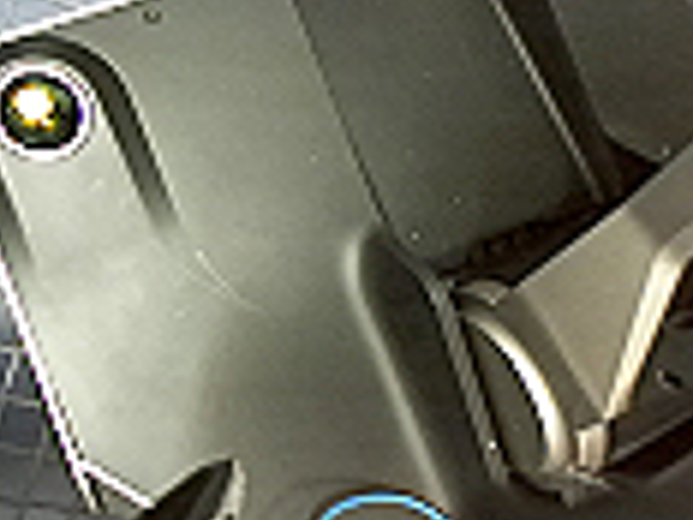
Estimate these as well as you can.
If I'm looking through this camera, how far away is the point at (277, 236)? Approximately 13.1 inches.
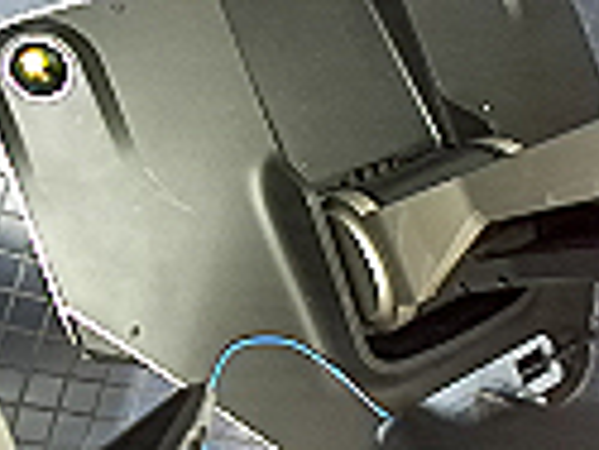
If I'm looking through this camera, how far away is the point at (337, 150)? Approximately 18.0 inches.
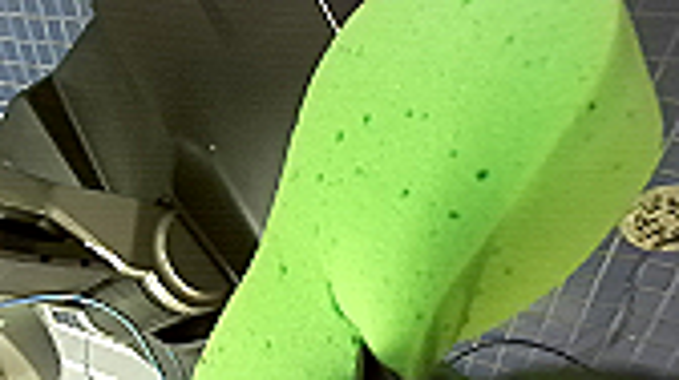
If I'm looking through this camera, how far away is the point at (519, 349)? Approximately 28.9 inches.
